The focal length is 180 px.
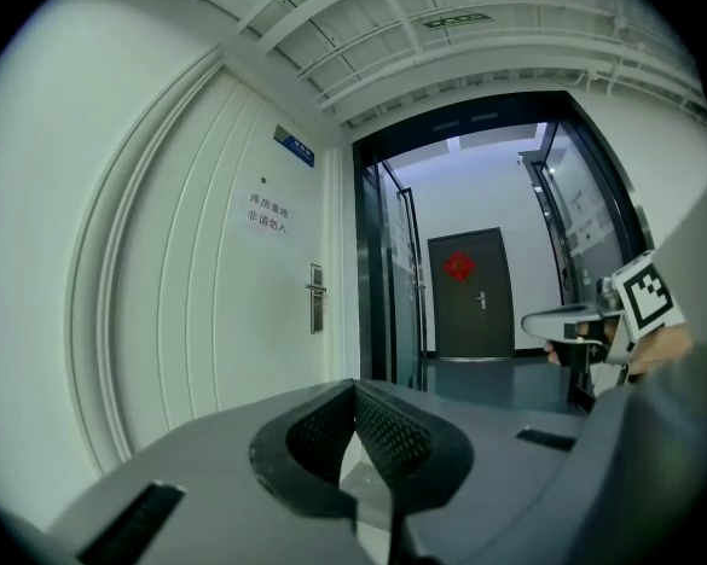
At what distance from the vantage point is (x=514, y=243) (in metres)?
2.78

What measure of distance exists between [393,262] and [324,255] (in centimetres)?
54.7

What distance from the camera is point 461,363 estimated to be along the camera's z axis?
2.87m

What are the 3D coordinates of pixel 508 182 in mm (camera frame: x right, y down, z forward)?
(3244, -2116, 2882)

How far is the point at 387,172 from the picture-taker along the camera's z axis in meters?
1.59

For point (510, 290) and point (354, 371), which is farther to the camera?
point (510, 290)

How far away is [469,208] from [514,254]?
1.28m

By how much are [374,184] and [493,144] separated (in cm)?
431.4

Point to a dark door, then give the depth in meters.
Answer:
[470,295], 3.088 meters

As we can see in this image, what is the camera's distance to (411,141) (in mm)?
1356

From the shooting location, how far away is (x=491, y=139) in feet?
9.69

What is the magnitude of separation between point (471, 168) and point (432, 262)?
2420 mm

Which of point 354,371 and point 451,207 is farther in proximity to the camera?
point 451,207

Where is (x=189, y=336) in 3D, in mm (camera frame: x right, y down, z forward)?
(-470, 152, 404)

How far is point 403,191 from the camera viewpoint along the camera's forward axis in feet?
6.33

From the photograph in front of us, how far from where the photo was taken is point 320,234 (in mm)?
980

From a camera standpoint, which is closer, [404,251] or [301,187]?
[301,187]

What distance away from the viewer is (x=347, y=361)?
967 mm
